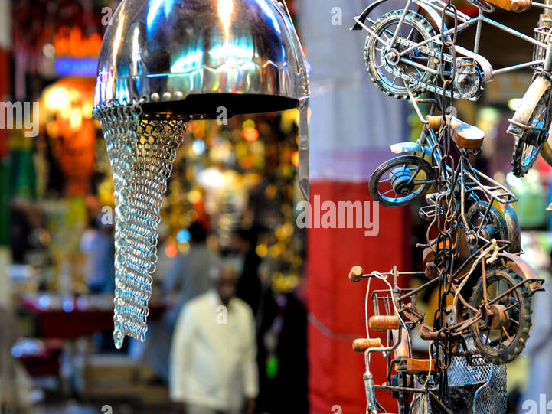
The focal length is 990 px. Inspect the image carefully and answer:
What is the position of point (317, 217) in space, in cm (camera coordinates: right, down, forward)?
(19, 5, 451)

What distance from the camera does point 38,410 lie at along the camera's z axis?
8.64 meters

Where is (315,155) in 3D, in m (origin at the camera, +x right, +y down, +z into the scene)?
(0.18, -0.23, 4.42)

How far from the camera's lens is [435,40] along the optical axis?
1799mm

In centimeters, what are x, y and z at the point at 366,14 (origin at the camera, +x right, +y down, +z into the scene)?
(17, -37, 191)

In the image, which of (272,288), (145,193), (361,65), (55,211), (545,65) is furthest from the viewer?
(55,211)

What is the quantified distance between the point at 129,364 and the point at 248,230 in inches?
136

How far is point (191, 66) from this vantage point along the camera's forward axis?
182 centimetres

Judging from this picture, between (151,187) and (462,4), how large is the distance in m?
7.28

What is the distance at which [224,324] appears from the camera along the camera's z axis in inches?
255

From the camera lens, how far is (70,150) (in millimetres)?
14753

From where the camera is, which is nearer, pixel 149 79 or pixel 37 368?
pixel 149 79

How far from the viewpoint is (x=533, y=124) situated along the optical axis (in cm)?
169

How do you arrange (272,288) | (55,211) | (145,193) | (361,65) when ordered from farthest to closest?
(55,211), (272,288), (361,65), (145,193)

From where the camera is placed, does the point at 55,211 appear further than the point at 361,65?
Yes

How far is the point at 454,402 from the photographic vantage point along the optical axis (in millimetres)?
1761

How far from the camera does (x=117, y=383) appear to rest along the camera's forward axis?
1101cm

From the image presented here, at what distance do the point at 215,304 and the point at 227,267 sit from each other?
10.2 inches

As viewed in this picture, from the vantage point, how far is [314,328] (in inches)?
181

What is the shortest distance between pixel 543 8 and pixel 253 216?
10.3m

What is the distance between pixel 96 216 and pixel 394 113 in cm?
1076

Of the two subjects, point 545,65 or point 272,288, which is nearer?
point 545,65

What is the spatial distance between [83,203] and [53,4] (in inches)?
173
